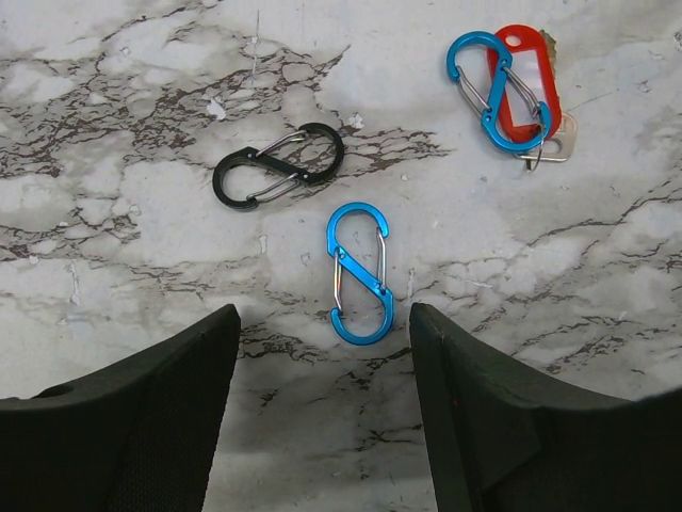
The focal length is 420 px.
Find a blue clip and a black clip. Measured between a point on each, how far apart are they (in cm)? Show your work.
Blue clip: at (344, 260), depth ≈ 15.1 cm
Black clip: at (249, 155), depth ≈ 15.7 cm
Difference in the image plane ≈ 5.3 cm
Depth difference = 15.7 - 15.1 = 0.6 cm
Distance = sqrt(difference in the image plane^2 + depth difference^2) = sqrt(5.3^2 + 0.6^2) = 5.3 cm
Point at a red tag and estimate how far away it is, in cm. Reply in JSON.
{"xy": [524, 42], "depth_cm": 16.1}
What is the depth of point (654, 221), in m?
0.154
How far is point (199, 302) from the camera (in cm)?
15.6
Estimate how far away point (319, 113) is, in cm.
16.3
